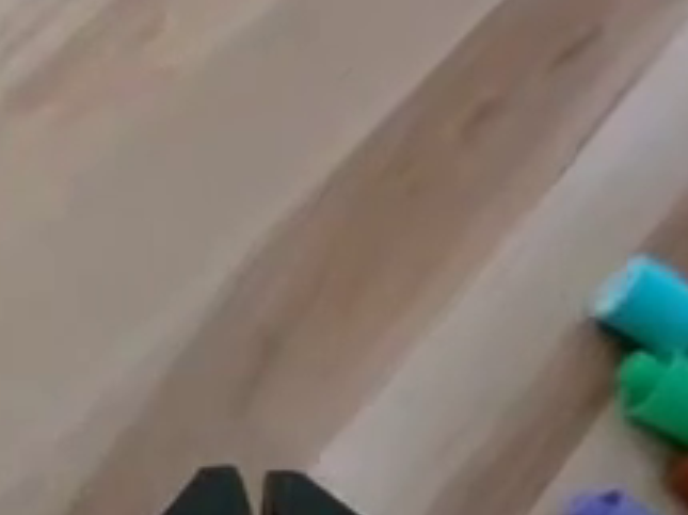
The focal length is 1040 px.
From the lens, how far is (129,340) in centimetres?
23.0

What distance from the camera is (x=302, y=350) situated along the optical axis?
0.24 metres

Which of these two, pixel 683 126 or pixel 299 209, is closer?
pixel 299 209

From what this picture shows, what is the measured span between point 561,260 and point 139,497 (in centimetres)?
12.6

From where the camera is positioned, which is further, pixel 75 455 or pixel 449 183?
pixel 449 183

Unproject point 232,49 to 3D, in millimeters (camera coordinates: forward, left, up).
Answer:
(275, 30, 54)

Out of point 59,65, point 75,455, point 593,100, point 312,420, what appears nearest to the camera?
point 75,455

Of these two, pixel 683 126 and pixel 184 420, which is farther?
pixel 683 126

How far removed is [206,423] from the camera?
8.94 inches

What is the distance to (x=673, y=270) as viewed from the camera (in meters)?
0.29

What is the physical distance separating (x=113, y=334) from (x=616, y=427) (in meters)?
0.12

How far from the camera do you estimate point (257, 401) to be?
0.23 metres

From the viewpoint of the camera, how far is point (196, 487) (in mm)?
96

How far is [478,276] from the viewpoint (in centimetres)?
26.7

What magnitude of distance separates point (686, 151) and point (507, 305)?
0.08 meters

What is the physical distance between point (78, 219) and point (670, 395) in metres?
0.14

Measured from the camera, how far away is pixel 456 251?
0.879 ft

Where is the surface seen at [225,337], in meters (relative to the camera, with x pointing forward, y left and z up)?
(0.238, 0.028, -0.019)

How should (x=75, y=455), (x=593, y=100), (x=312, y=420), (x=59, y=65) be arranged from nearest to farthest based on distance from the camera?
(x=75, y=455)
(x=312, y=420)
(x=59, y=65)
(x=593, y=100)

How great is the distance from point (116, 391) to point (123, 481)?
20 mm

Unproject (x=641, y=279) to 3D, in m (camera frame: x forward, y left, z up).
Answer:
(0.261, -0.069, -0.006)

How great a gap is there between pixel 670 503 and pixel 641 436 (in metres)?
0.02

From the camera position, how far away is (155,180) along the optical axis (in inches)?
9.87
